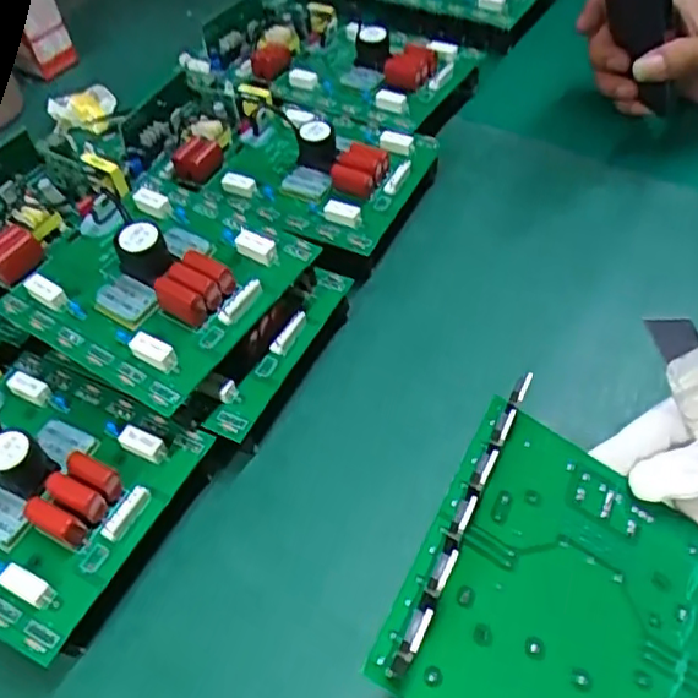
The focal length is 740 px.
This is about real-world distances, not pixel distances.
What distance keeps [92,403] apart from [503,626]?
0.245 m

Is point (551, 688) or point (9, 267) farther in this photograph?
point (9, 267)

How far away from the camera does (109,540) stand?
348 millimetres

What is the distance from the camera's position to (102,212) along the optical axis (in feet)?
1.394

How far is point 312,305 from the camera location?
1.413 ft

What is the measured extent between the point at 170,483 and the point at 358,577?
0.103 metres

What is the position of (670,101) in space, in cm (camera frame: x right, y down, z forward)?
(23.5, -18.1, 53.5)

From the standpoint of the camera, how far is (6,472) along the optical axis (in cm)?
34.2

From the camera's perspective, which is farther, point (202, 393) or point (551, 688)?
point (202, 393)

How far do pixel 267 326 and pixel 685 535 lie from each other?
23.0 cm

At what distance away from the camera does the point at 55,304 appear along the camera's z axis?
0.393 meters

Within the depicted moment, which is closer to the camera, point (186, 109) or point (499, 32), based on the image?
point (186, 109)

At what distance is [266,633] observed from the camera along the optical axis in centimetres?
33.9

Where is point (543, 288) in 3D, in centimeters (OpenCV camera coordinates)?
(12.4, -3.9, 47.0)

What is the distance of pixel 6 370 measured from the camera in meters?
0.416

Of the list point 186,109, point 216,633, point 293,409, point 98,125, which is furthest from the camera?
point 98,125

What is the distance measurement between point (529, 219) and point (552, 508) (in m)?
0.265

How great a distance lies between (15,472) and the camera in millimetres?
347

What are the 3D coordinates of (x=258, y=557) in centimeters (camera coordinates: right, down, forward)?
(-4.4, 10.2, 36.2)

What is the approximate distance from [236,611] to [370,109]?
14.01 inches

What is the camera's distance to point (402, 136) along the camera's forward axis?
503mm

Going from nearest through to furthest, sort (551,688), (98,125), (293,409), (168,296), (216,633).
(551,688) < (216,633) < (168,296) < (293,409) < (98,125)

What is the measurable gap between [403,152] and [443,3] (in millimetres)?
213
